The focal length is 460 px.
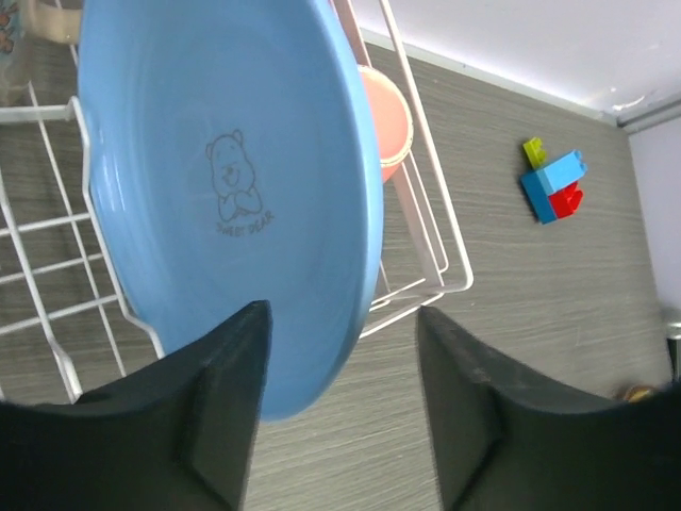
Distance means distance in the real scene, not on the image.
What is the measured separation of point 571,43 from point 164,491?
61.1 cm

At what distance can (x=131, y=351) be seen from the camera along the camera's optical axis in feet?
0.966

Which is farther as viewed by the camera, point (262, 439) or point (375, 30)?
point (375, 30)

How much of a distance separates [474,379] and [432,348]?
0.036 m

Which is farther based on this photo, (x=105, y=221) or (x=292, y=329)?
(x=105, y=221)

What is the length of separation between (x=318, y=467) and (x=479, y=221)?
30.0 cm

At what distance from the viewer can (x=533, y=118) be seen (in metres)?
0.590

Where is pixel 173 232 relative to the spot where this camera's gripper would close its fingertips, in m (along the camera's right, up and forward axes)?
(-0.079, 0.029, 0.071)

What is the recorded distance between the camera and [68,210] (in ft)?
0.889

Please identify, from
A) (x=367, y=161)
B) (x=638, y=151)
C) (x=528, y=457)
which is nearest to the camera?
(x=528, y=457)

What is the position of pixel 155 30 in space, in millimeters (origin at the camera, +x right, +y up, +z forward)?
(-76, 93, 191)

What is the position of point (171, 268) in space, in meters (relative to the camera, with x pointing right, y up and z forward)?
(-0.083, -0.007, 0.227)

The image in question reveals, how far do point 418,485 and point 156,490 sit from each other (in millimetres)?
384

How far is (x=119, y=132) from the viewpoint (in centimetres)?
22.3

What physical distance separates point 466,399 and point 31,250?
26.8cm

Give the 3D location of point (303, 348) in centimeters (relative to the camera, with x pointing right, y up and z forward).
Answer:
(-1.2, -3.2, 15.8)

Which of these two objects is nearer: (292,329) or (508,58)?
(292,329)

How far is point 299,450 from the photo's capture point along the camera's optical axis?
1.133 feet

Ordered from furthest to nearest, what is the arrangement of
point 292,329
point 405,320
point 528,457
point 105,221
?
point 405,320, point 105,221, point 292,329, point 528,457

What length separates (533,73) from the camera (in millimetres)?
585

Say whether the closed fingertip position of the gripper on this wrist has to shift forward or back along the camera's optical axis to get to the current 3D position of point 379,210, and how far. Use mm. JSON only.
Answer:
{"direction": "back", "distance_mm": 28}

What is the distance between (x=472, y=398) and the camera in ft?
0.270

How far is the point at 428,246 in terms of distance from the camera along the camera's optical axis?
303mm

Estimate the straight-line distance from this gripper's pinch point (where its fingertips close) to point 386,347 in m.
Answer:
0.266

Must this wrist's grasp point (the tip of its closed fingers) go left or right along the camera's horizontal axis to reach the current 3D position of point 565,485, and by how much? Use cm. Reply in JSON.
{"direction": "right", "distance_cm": 2.8}

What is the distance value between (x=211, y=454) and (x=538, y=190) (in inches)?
20.81

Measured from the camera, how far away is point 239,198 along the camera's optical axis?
0.184m
